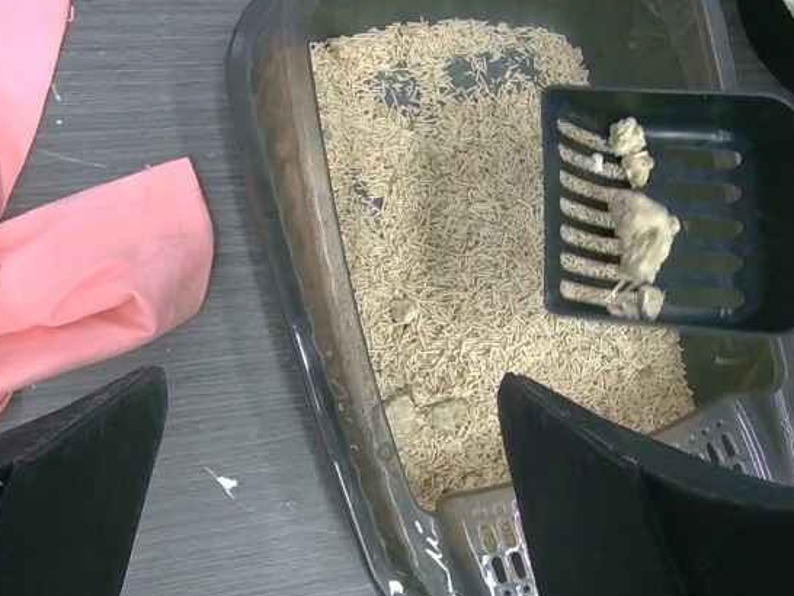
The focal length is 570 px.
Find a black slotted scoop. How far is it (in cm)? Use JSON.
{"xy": [727, 150], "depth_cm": 23.7}
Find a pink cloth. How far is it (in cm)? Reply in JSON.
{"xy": [10, 305], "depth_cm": 28.4}
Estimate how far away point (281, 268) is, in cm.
27.3
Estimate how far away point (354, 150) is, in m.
0.34
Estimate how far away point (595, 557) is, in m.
0.09
